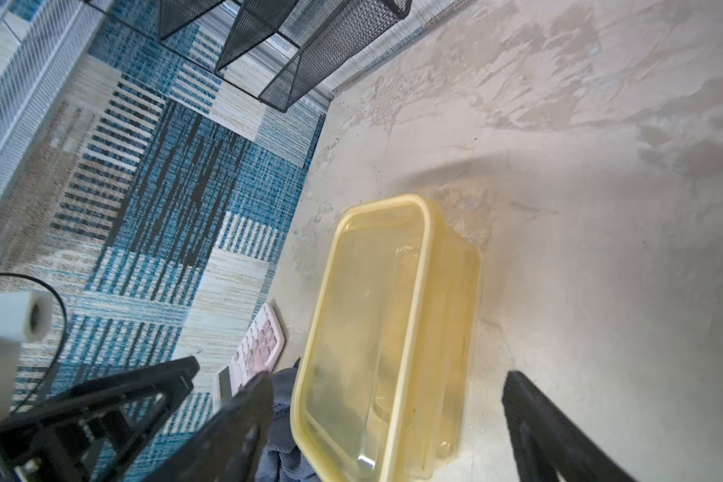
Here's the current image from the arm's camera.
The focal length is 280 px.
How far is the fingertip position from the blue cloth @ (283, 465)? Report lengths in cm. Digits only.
23.5
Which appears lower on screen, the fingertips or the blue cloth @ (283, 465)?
the blue cloth @ (283, 465)
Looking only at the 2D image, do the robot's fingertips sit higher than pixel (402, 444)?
yes
